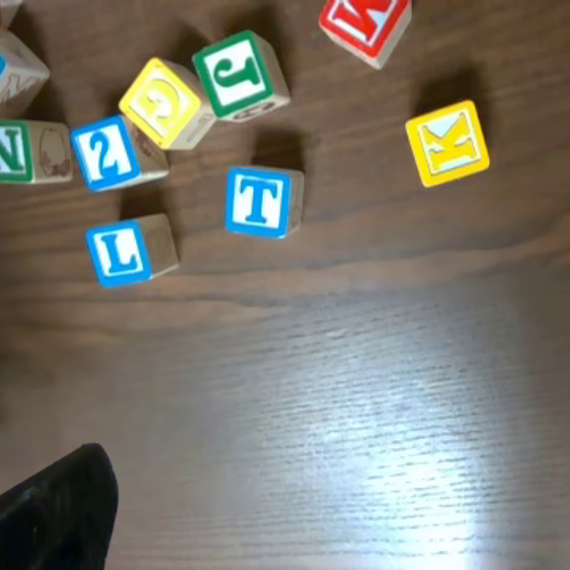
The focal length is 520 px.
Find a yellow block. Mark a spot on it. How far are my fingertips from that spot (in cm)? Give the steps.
Where the fingertips would meet: at (354, 471), depth: about 9.5 cm
Yellow block: at (162, 103), depth: about 23.6 cm
Forward = object depth - fingertip depth = 23.6 - 9.5 = 14.1 cm
Right of the fingertips: about -8.9 cm
Down from the fingertips: about -11.7 cm
Straight-line distance = sqrt(forward^2 + right^2 + down^2) = sqrt(14.1^2 + (-8.9)^2 + (-11.7)^2) = 20.4 cm
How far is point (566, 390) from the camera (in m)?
0.28
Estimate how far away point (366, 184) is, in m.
0.26
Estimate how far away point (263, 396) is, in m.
0.30
